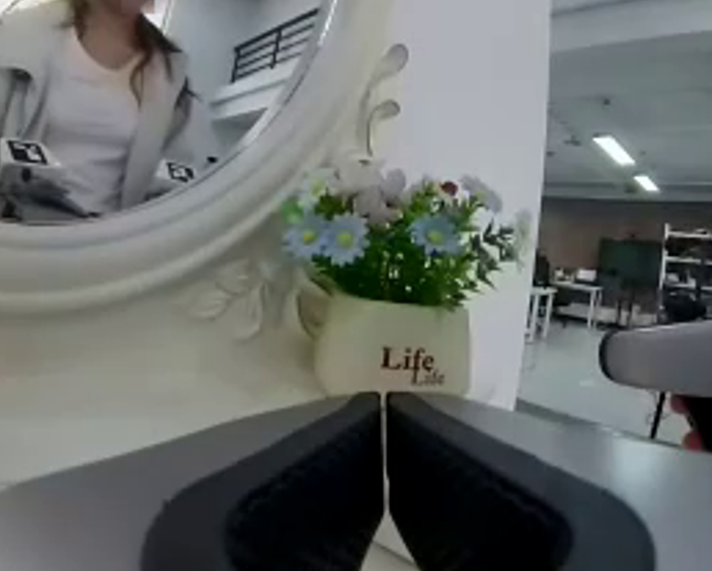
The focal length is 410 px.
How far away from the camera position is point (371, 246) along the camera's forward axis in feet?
0.953

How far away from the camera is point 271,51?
0.315 m

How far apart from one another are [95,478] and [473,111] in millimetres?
574

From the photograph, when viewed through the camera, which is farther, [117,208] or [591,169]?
[591,169]

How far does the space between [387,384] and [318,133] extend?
20.4 centimetres

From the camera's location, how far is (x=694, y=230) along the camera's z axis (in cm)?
403.5

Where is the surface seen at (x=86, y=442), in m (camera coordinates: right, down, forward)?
(-0.157, 0.098, 0.227)

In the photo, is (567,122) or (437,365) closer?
(437,365)

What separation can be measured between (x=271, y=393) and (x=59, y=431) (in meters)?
0.144

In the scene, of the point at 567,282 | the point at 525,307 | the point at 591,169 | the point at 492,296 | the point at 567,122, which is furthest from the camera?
the point at 567,282

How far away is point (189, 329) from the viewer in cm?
30.8

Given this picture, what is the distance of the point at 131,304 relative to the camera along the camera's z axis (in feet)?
0.900

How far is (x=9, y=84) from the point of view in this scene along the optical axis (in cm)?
20.2

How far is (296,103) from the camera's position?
1.044 feet

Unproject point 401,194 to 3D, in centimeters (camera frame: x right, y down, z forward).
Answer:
(3.3, -6.6, 29.9)

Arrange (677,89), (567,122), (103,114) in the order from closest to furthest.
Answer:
(103,114) < (677,89) < (567,122)

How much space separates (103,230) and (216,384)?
0.139 meters

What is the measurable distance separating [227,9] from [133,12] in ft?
0.256

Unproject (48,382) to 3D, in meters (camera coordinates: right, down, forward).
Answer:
(-0.198, 0.070, 0.245)

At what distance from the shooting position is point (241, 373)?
1.097ft

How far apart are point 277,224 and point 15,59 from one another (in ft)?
0.725

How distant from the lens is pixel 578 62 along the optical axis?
252.2 centimetres

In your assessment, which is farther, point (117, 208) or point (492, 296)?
point (492, 296)
